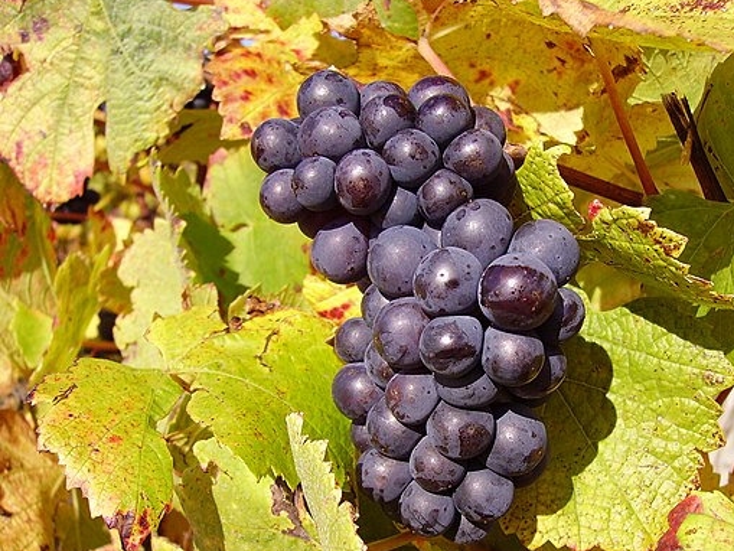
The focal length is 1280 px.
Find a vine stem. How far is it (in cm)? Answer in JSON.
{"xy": [626, 127], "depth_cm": 28.1}
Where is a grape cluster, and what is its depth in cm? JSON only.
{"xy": [429, 292], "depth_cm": 23.6}
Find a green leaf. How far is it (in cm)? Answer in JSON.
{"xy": [625, 430], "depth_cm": 26.9}
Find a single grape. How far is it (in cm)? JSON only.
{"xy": [516, 292], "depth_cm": 23.0}
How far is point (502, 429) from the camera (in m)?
0.25
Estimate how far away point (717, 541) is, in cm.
26.0
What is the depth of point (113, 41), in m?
0.34
